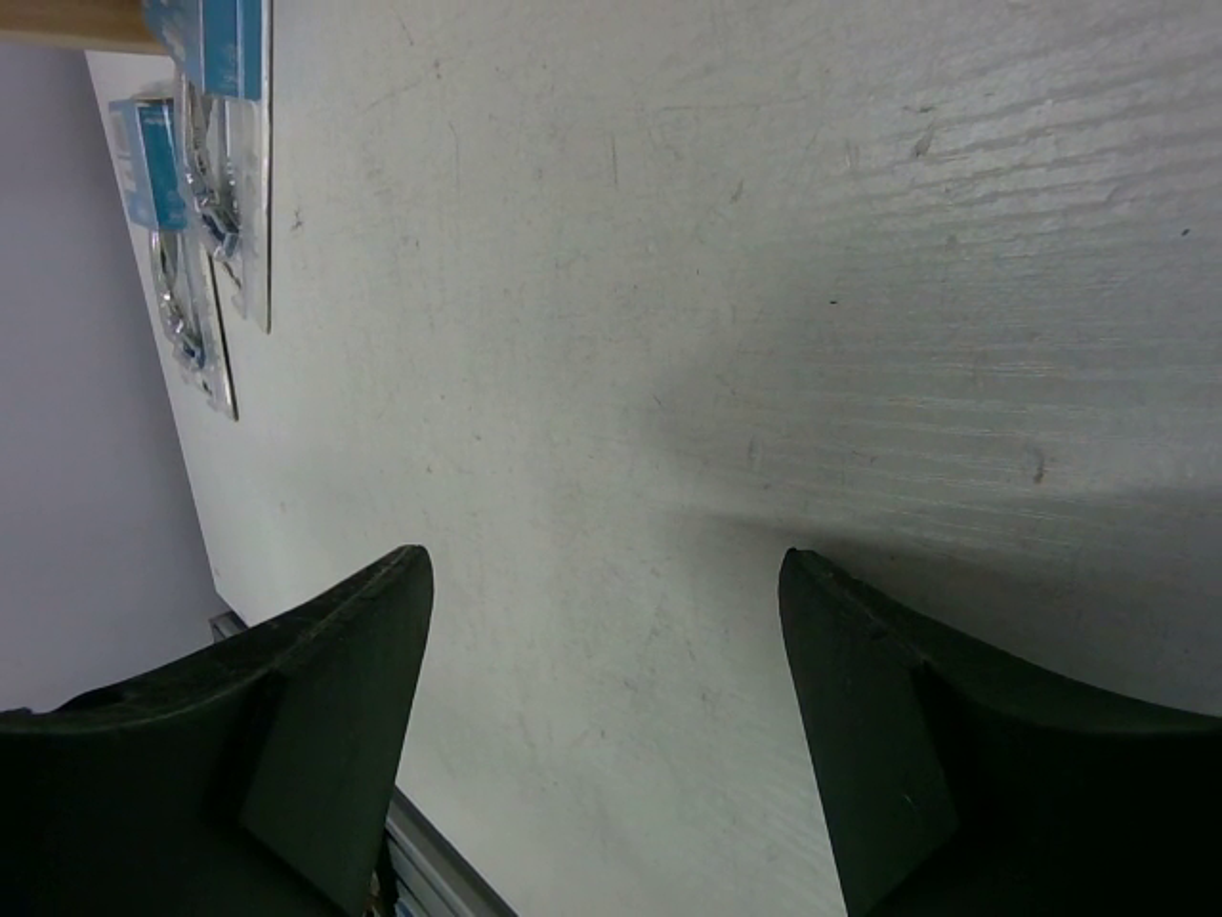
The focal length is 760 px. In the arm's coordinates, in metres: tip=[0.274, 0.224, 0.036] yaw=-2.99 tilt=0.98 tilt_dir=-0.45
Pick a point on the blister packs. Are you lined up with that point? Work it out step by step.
Blister packs: at (207, 182)
Spot straight below the gripper: (709, 505)
Offset right in the image ~ -0.327 m
Offset up in the image ~ 0.061 m
Image right, in the arm's axes = (cos(yaw), sin(yaw)) = (cos(-2.99), sin(-2.99)) = (-0.989, -0.151)
Image up, in the arm's axes = (-sin(yaw), cos(yaw)) = (0.151, -0.989)
Move = offset right * image right + offset up * image up = -0.327 * (-0.989, -0.151) + 0.061 * (0.151, -0.989) = (0.333, -0.011) m
Target = tip + move = (0.274, 0.224) + (0.333, -0.011) = (0.607, 0.213) m
Distance to move = sqrt(0.333**2 + (-0.011)**2) = 0.333 m
Lined up (within 0.02 m)? 0.333 >= 0.02, so no
